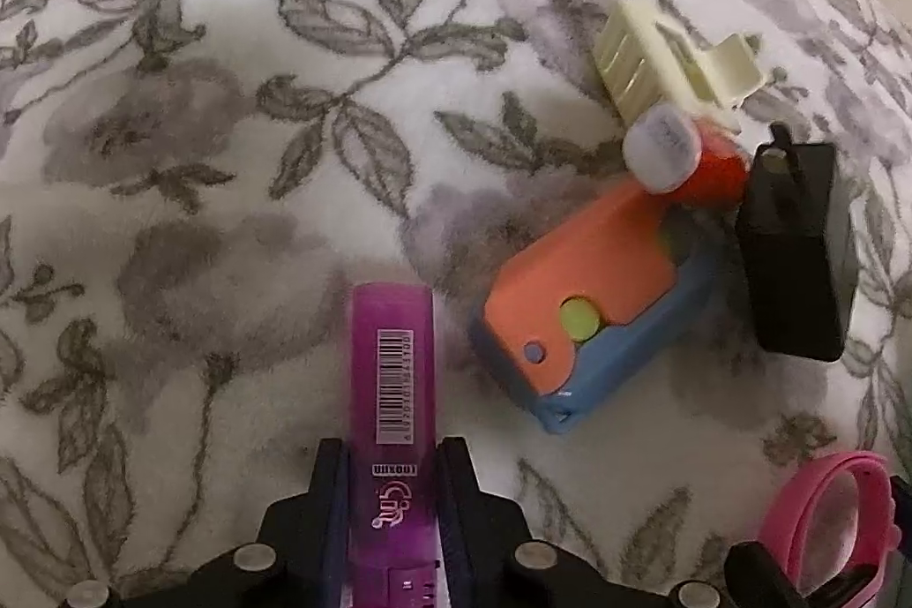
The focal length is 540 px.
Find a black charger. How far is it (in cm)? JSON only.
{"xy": [792, 221], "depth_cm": 10.3}
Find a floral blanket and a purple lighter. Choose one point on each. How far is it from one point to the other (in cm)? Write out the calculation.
Floral blanket: at (37, 225), depth ≈ 14.7 cm
Purple lighter: at (390, 317), depth ≈ 12.4 cm
Gap across the image ≈ 11.7 cm
Depth gap = 14.7 − 12.4 = 2.3 cm
Straight-line distance = √(gap across the image² + depth gap²) = √(11.7² + 2.3²) = 11.9 cm
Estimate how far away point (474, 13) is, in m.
0.173
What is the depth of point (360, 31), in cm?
17.0
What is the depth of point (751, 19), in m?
0.178
